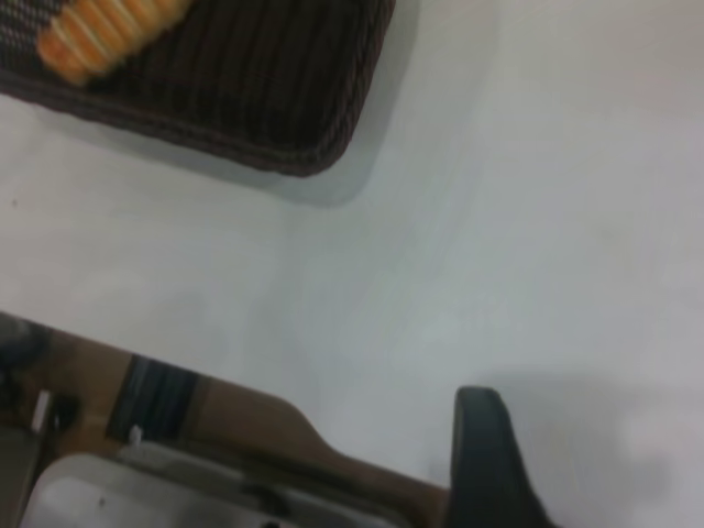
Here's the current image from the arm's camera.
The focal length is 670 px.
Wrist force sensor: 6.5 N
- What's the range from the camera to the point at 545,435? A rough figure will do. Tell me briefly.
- Roughly 49 cm.
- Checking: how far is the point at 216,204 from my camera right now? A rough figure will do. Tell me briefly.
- About 55 cm.
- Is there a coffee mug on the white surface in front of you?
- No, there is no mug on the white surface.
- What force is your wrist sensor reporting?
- My wrist sensor is reporting 6.5 N.
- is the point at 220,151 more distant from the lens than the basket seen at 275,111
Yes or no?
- no
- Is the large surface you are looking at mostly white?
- Yes, mostly white.
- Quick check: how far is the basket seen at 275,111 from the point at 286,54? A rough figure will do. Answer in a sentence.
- I get 5 cm.
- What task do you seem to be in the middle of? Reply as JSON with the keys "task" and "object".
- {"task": "picking up or placing a bread item at a basket", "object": "bread roll"}
